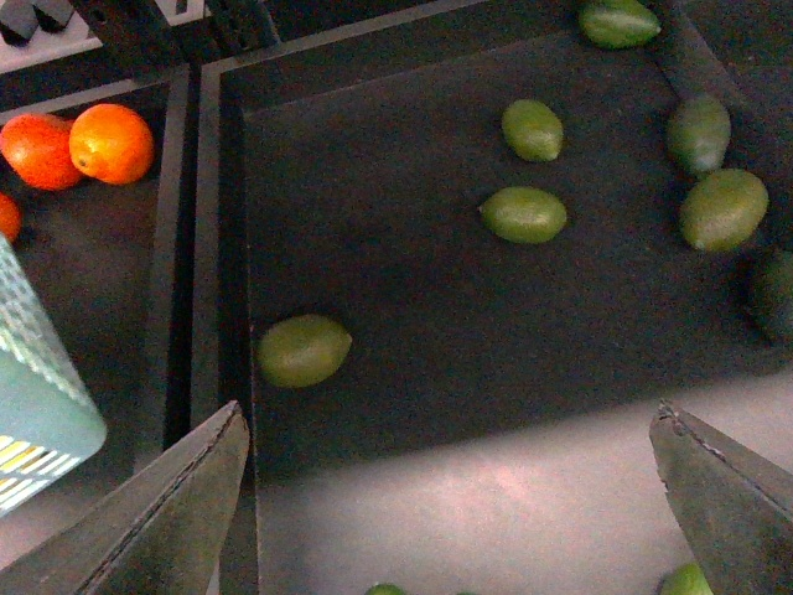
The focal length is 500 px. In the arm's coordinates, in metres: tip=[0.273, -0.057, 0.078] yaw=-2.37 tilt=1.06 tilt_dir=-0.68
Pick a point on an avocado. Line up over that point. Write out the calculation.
Avocado: at (304, 351)
Spot straight below the gripper: (489, 543)
Offset right in the picture ≈ -0.144 m
Offset up in the picture ≈ 0.146 m
Picture right, in the arm's axes = (cos(yaw), sin(yaw)) = (cos(-2.37), sin(-2.37)) = (-0.717, -0.697)
Picture up, in the arm's axes = (-sin(yaw), cos(yaw)) = (0.697, -0.717)
Move = offset right × picture right + offset up × picture up = -0.144 × (-0.717, -0.697) + 0.146 × (0.697, -0.717) = (0.205, -0.004) m
Goal = tip + move = (0.273, -0.057) + (0.205, -0.004) = (0.478, -0.061) m
Distance to move = √(0.205² + (-0.004)²) = 0.205 m
Lined up before moving (within 0.02 m)? 0.205 ≥ 0.02, so no
